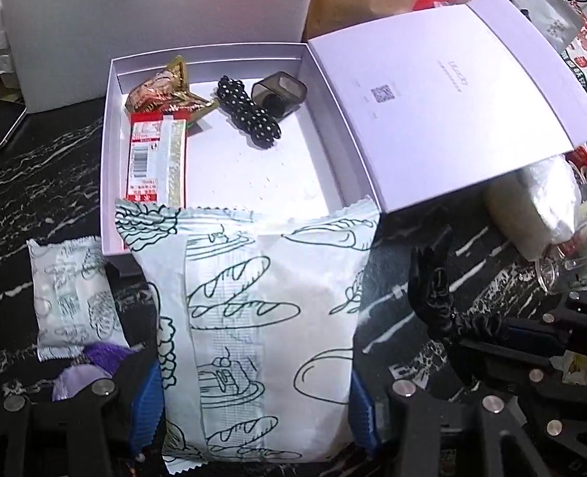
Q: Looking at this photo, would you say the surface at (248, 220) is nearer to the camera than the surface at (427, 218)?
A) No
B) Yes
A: B) Yes
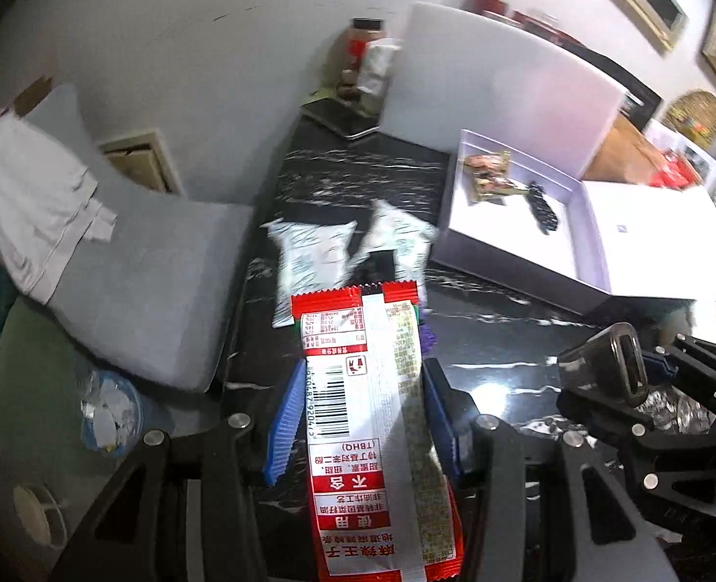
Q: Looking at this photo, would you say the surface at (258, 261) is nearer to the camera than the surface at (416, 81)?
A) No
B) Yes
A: B) Yes
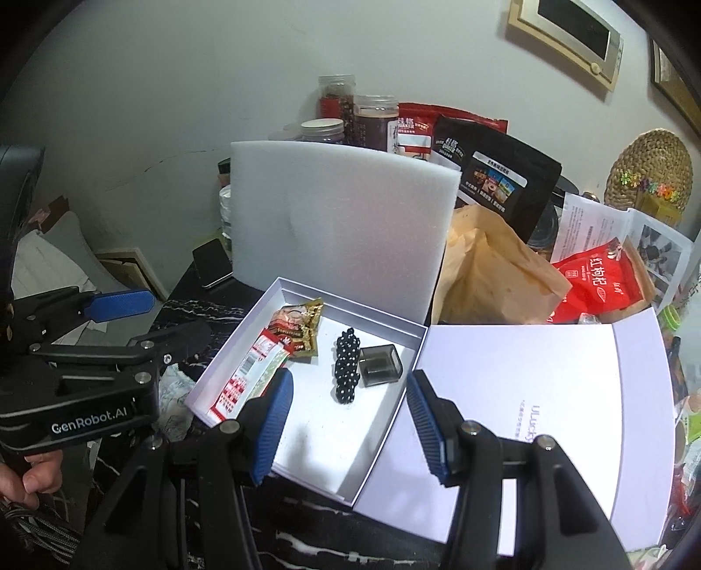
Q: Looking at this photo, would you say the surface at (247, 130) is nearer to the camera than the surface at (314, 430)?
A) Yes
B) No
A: B) No
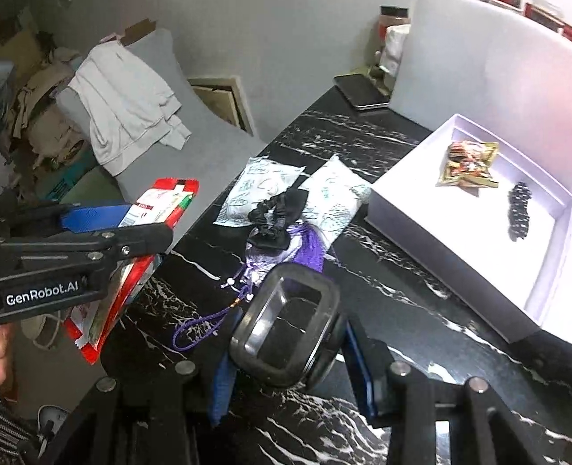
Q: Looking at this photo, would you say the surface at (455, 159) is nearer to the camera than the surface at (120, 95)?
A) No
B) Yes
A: B) Yes
